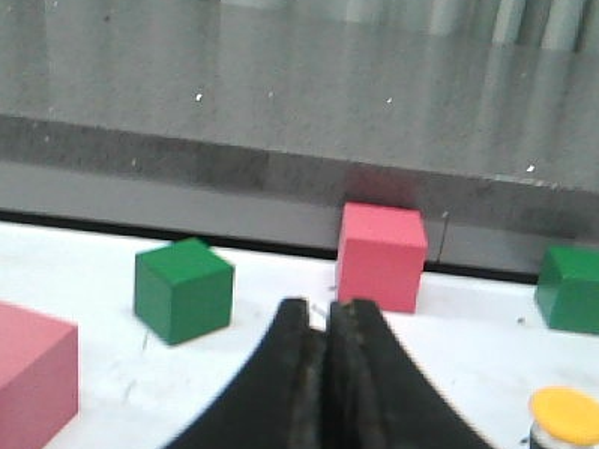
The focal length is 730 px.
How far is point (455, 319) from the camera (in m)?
0.555
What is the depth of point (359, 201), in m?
0.595
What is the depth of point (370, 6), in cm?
117.2
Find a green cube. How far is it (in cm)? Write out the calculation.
Position in the image: (182, 281)
Endpoints: (183, 241), (183, 340)
Apparent span = 340 - 241 = 99 px
Real span: about 6.7 cm
Distance = focal length * real span / apparent span = 730 * 6.7 / 99 = 49.4 cm
